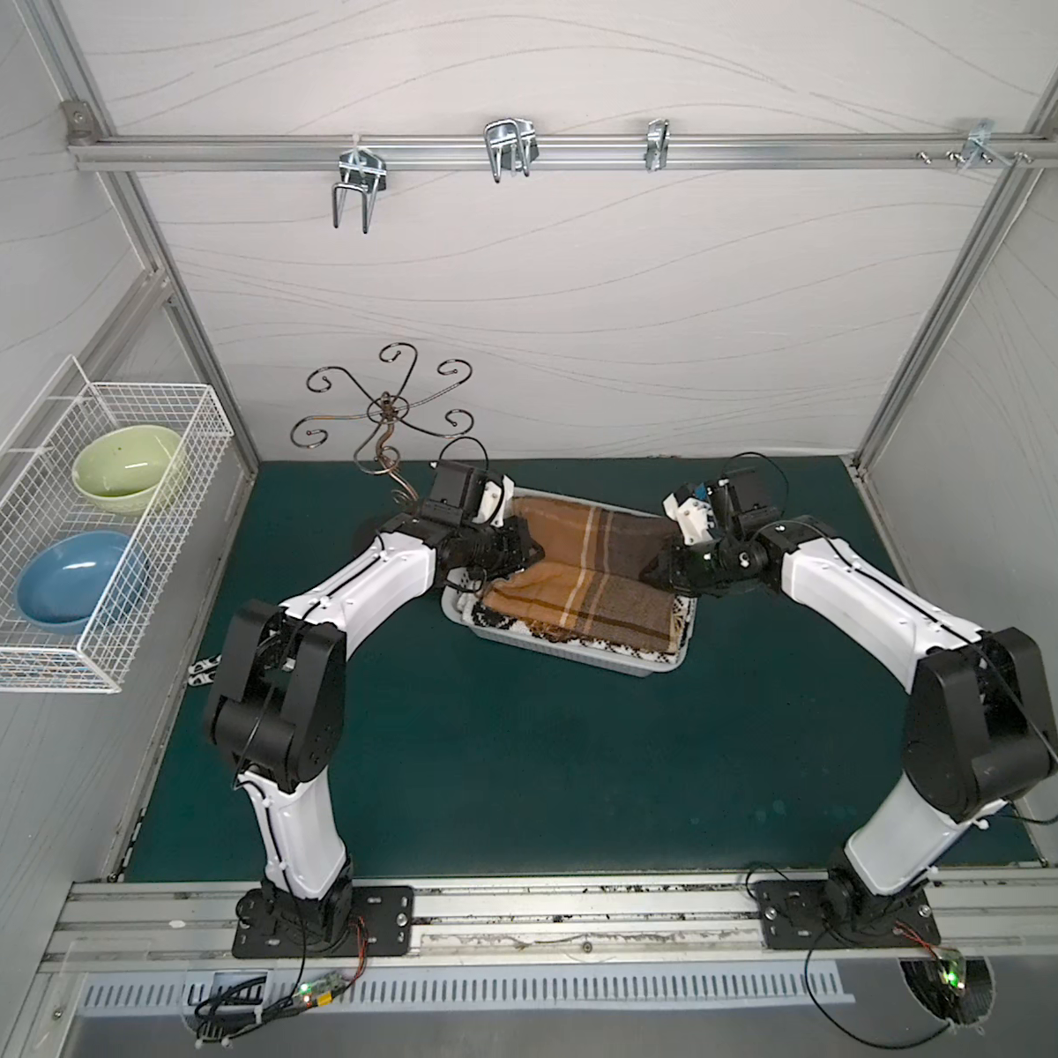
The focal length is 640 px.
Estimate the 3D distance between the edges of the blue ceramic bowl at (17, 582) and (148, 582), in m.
0.135
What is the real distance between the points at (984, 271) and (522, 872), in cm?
105.2
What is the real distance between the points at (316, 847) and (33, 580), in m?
0.388
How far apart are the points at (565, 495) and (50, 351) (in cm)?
69.7
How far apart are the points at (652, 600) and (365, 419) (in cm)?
44.5
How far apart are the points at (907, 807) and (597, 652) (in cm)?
38.9
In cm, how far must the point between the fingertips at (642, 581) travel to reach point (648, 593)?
4.6
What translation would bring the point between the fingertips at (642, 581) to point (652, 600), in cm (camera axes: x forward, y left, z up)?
-5.7, -0.4, -2.0
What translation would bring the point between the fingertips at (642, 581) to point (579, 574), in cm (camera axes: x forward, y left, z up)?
-2.5, 8.9, 1.2
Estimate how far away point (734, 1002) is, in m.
0.707
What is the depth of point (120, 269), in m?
0.877
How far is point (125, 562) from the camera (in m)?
0.608
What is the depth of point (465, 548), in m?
0.726
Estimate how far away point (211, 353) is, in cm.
105.6
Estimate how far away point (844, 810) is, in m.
0.830
